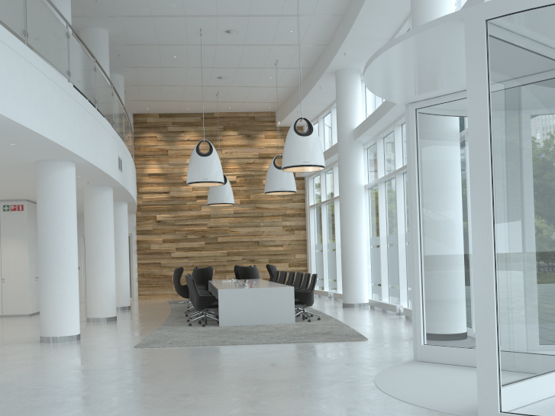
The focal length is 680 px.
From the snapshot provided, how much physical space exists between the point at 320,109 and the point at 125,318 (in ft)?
33.0

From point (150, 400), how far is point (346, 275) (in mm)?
11536

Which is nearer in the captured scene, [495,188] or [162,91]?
[495,188]

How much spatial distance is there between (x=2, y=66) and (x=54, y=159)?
3.51m

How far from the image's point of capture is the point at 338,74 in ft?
58.5

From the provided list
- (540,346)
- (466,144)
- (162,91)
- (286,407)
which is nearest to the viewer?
(540,346)

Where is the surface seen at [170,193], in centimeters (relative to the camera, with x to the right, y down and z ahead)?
(-385, -51, 2441)

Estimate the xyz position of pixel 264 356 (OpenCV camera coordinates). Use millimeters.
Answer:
(-172, 1976, 8883)

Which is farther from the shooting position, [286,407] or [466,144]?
[466,144]

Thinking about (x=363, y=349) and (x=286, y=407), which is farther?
(x=363, y=349)

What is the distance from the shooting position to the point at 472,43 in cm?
532

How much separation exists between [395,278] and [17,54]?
10159 mm

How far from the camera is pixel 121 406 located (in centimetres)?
601

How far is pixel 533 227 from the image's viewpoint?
497 centimetres

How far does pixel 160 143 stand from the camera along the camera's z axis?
24520 mm

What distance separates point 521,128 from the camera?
5.06 meters

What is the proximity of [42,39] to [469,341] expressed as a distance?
7.08m

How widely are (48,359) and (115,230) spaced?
32.7 feet

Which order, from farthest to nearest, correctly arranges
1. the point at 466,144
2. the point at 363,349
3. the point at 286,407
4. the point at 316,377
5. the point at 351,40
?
the point at 351,40
the point at 363,349
the point at 466,144
the point at 316,377
the point at 286,407

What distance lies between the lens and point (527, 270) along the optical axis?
498cm

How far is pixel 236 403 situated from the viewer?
5994 mm

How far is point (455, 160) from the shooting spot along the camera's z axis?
7862 millimetres

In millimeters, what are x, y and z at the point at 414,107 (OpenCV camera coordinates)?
(1652, -1206, 8258)
